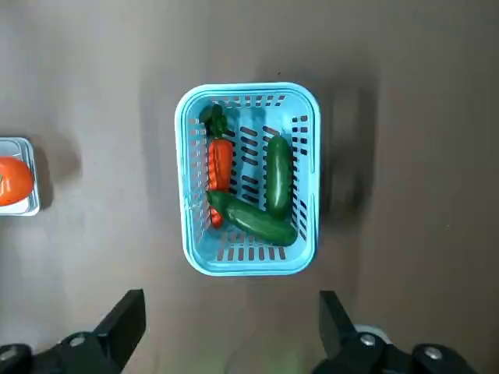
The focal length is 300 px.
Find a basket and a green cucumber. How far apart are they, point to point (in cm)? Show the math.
Basket: at (262, 111), depth ≈ 55.1 cm
Green cucumber: at (245, 216), depth ≈ 51.0 cm
Gap across the image ≈ 19.1 cm
Depth gap = 55.1 - 51.0 = 4.1 cm
Distance = √(gap across the image² + depth gap²) = √(19.1² + 4.1²) = 19.5 cm
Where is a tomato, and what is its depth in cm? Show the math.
Position in the image: (16, 179)
Edges: (16, 159), (16, 202)
Apparent span = 202 - 159 = 43 px
True span ≈ 7.2 cm
Distance from the camera = focal length × true span / apparent span = 300 × 7.2 / 43 = 50.2 cm
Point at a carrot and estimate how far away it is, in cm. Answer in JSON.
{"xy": [221, 147], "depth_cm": 52.7}
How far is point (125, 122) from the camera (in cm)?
55.7
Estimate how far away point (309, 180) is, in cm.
44.1
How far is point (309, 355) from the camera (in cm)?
65.1
